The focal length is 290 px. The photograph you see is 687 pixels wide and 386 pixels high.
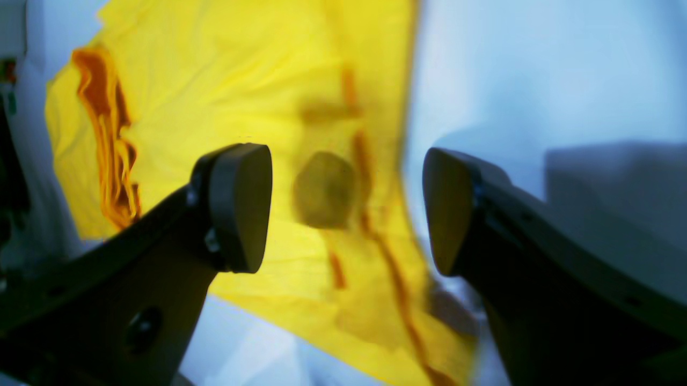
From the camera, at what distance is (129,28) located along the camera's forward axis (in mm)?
227
